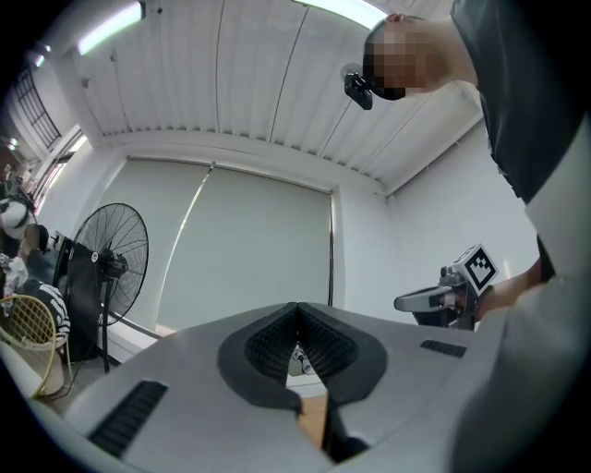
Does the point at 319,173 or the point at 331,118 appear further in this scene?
the point at 319,173

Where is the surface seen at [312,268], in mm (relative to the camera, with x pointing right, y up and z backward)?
(188, -341, -1512)

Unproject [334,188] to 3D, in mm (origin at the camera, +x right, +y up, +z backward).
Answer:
(563, 702, -1905)

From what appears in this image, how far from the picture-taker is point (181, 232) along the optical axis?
3.939ft

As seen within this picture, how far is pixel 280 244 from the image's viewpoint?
149.0cm

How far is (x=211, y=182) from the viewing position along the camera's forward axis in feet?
4.88

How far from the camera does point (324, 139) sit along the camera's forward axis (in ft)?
4.96

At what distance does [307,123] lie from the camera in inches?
52.75

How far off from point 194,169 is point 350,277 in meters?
2.29

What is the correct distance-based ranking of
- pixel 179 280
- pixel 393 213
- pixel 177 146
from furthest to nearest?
1. pixel 393 213
2. pixel 177 146
3. pixel 179 280

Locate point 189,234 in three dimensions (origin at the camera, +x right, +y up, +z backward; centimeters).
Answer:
(-107.9, 3.5, -122.4)

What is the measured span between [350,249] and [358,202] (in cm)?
75.7

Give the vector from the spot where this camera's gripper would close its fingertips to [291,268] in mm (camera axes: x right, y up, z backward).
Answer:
(-52, -270, -1329)

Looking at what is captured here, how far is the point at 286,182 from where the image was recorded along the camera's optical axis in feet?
5.95

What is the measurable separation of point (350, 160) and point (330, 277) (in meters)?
1.62

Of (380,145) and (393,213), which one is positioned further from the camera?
(393,213)

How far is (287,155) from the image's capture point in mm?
1661

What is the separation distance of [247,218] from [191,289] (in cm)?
90.8

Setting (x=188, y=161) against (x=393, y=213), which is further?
(x=393, y=213)

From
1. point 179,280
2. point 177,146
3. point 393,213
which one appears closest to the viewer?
point 179,280

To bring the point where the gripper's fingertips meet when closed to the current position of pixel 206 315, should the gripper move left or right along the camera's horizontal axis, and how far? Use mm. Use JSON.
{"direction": "left", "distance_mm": 813}

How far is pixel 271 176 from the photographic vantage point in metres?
1.73

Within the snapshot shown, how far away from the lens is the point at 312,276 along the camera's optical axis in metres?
1.48

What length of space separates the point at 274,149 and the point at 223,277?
163.1 cm

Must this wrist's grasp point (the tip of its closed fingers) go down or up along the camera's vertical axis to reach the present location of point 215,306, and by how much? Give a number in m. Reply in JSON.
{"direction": "down", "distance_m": 0.572}

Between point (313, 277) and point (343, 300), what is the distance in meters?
0.39

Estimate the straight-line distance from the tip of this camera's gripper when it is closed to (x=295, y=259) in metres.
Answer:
1.39
